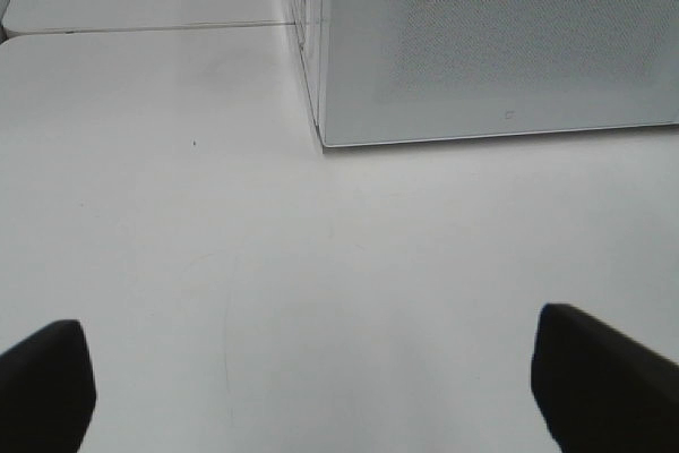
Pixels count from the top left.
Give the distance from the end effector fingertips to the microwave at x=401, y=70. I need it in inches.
about 15.6 in

